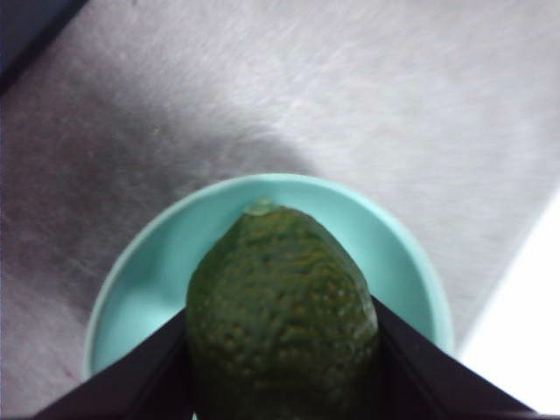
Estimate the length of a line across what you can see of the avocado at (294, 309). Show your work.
Real size ~ 4.5 cm
Opposite edges: (185, 309), (374, 309)
Size in the image = 374 - 185 = 189 px
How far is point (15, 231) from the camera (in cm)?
16.9
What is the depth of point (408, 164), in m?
0.211
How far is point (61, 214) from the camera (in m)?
0.173
